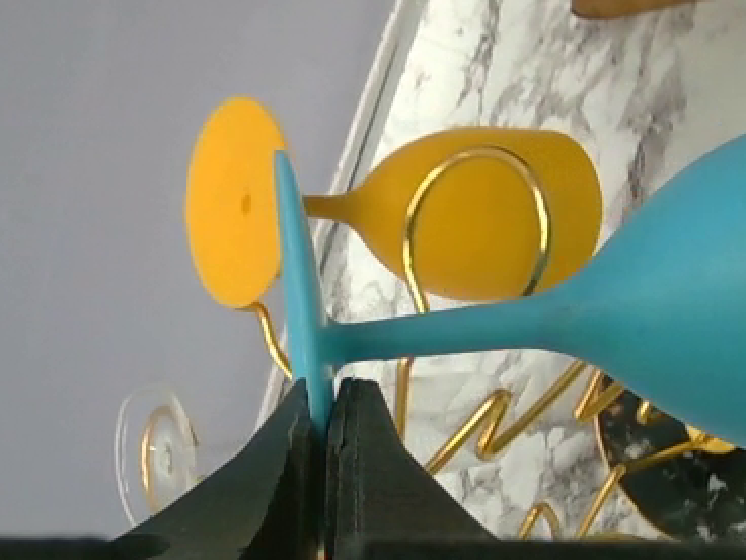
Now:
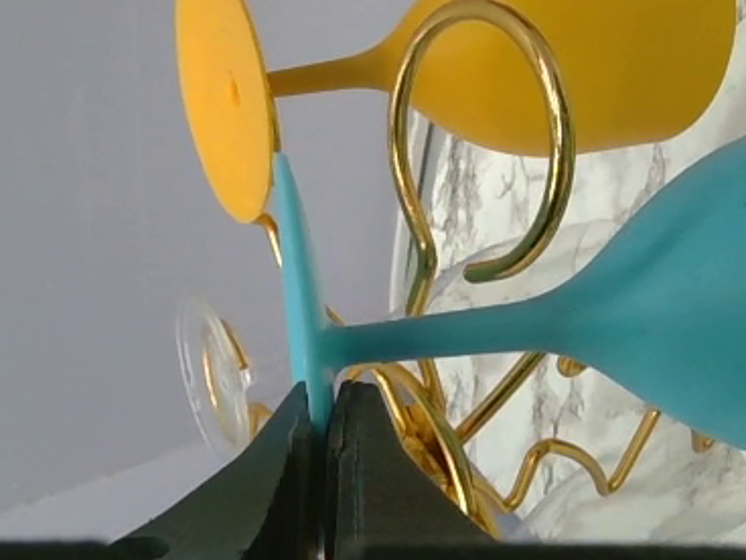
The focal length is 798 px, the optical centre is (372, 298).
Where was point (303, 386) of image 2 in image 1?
on the gripper
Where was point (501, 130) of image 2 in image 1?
[434, 270]
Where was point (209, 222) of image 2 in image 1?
[96, 355]
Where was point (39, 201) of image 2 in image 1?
out of view
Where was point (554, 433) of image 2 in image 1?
out of view
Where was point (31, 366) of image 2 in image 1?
out of view
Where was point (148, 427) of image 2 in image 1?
out of view
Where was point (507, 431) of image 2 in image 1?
out of view
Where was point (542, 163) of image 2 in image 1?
hidden
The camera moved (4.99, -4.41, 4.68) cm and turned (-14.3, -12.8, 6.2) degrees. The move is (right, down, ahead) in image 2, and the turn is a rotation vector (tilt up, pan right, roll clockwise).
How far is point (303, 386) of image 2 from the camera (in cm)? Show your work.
Match in image 1: it moves with the camera, so can't triangulate
Depth ~ 13.6 cm
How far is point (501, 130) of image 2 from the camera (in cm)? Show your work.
Match in image 1: (434, 270)
Lens distortion: small
Corrected for the turn = (434, 270) rotated by (14.3, 12.8, -6.2) degrees = (612, 40)
Parallax in x = 612 - 501 = 111 px
Pixels from centre = 612 - 372 = 240 px
Depth = (focal length * move right - pixels from centre * move ahead) / parallax = (798 * 4.99 - 240 * 4.68) / 111 = (3982.02 - 1123.2) / 111 = 2858.82 / 111 = 25.8 cm
